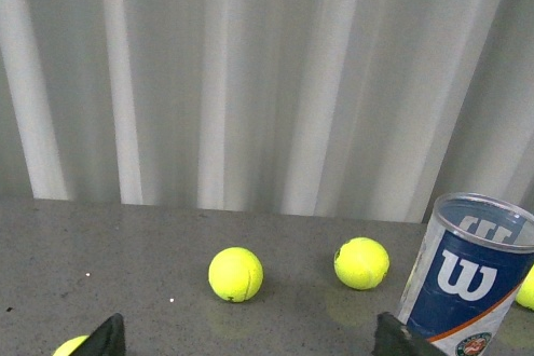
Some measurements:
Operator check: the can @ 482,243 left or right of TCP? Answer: Right for the can @ 482,243.
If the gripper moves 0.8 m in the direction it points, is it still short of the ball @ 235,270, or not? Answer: No
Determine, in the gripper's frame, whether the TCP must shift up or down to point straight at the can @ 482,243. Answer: For pointing at the can @ 482,243, the required vertical shift in the gripper frame is down.
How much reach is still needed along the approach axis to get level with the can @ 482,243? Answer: Approx. 0.16 m.
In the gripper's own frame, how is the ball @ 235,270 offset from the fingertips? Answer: Shift 0.03 m right, 0.21 m down and 0.34 m forward.
